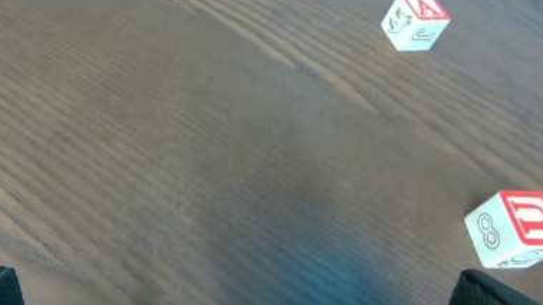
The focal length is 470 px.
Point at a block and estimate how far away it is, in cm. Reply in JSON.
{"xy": [513, 226], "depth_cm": 23.0}
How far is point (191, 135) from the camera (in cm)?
25.2
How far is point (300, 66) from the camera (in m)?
0.307
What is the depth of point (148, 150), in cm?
24.1
